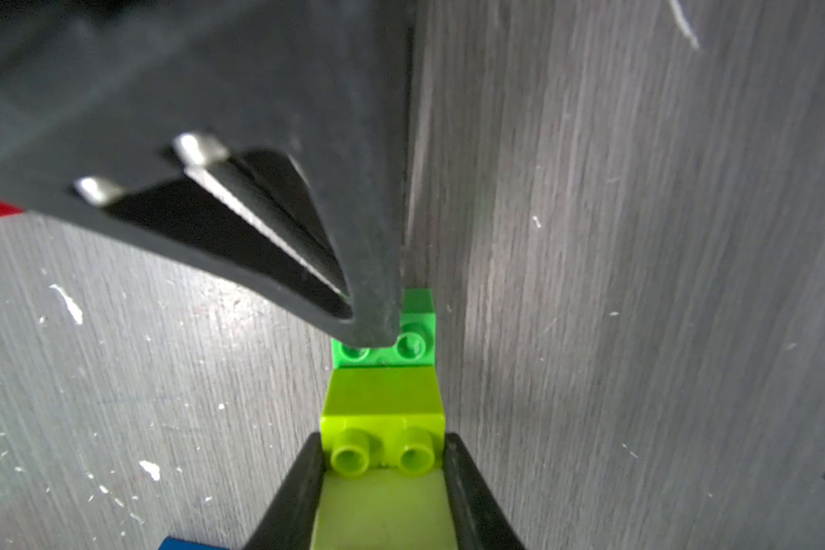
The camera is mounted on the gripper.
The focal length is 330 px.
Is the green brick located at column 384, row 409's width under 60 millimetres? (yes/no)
Yes
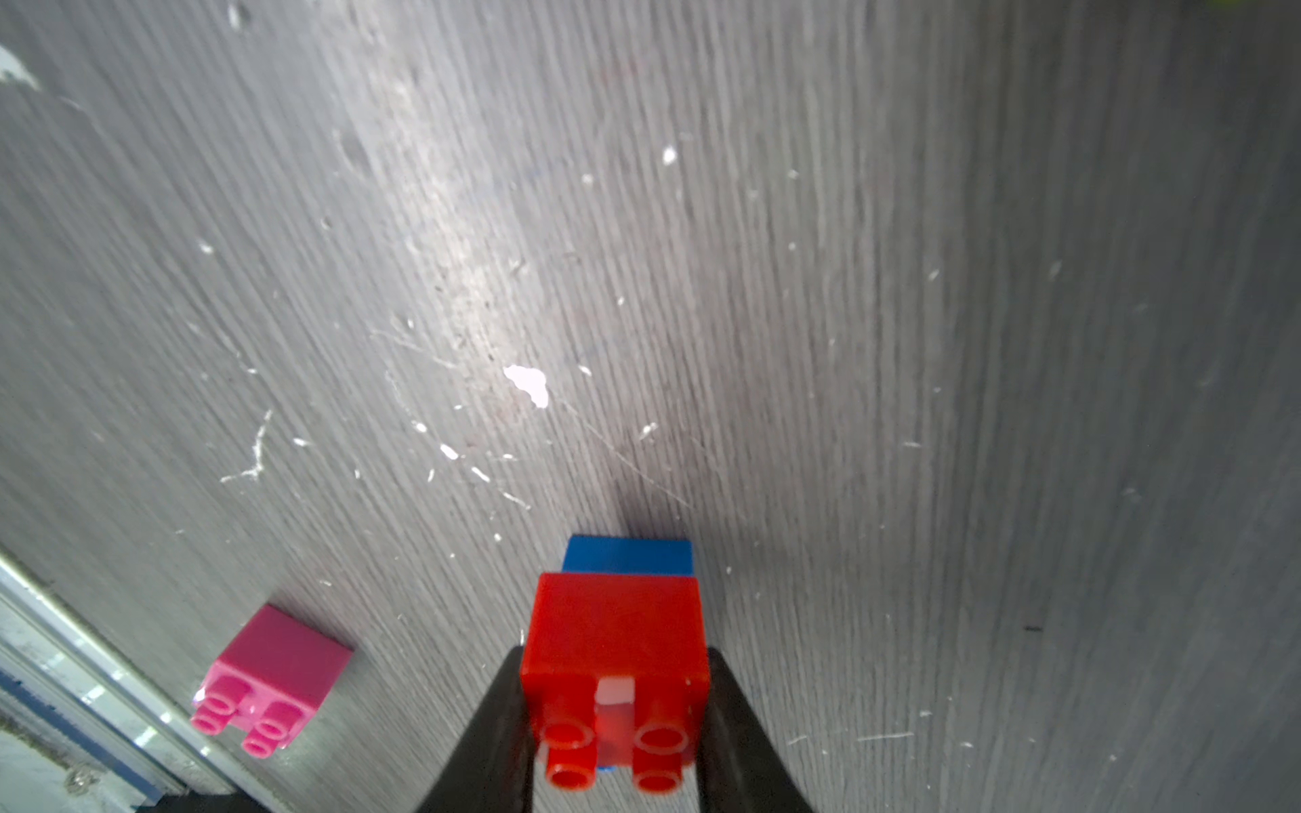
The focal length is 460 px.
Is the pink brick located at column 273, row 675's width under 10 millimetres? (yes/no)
No
